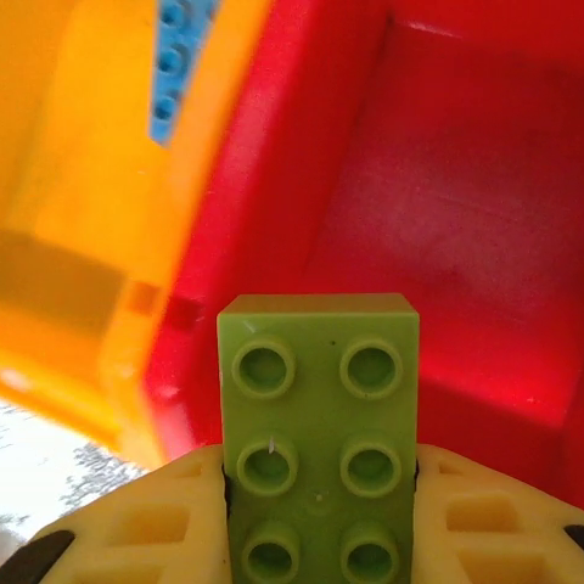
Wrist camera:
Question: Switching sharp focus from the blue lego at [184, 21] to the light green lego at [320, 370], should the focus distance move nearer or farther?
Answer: nearer

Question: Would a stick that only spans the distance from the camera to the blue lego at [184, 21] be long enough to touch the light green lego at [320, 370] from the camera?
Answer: yes

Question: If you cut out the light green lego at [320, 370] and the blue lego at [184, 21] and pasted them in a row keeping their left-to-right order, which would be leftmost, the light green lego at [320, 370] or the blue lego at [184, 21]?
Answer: the blue lego

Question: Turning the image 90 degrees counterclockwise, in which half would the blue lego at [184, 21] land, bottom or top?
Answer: bottom

